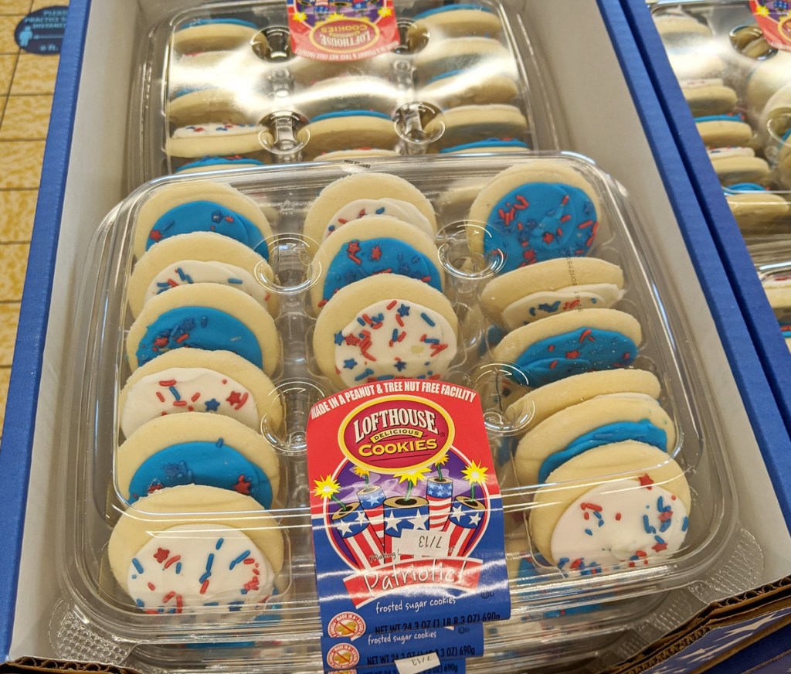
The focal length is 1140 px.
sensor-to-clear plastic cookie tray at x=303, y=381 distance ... 0.507 meters
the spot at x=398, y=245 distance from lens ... 0.503 meters
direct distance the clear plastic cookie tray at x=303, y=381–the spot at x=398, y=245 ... 0.073 meters
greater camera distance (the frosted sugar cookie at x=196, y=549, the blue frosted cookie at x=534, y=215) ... the blue frosted cookie
